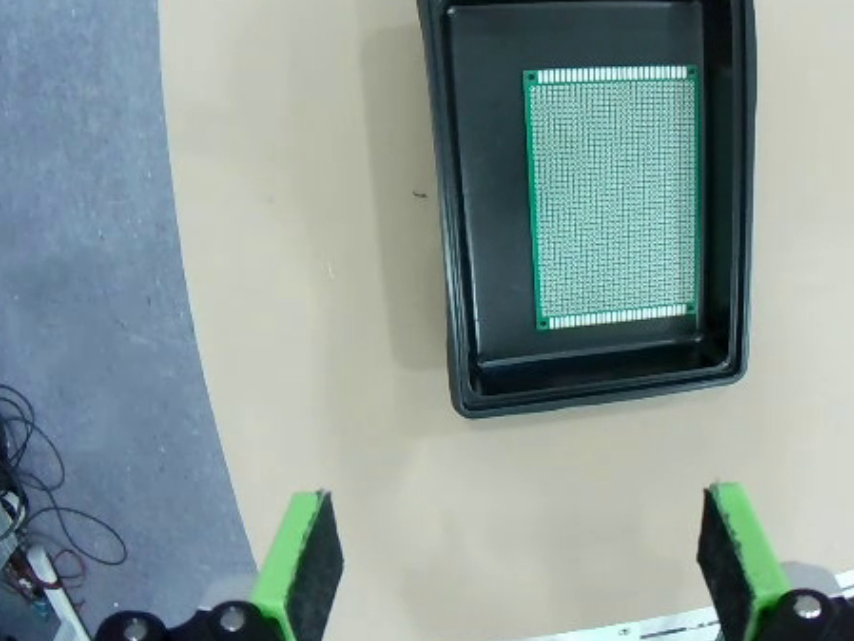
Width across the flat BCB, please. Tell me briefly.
3.1 inches wide.
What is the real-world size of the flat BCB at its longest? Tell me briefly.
It's about 4.7 inches long.
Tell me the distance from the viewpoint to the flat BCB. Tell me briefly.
That's 12.1 inches.
